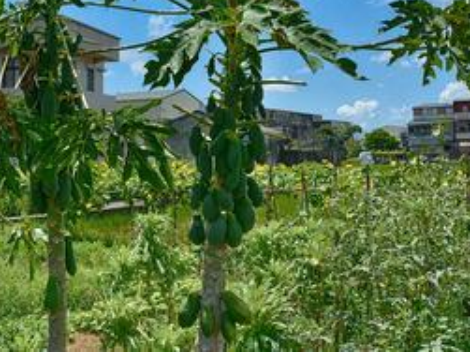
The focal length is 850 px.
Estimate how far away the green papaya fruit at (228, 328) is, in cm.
240.6
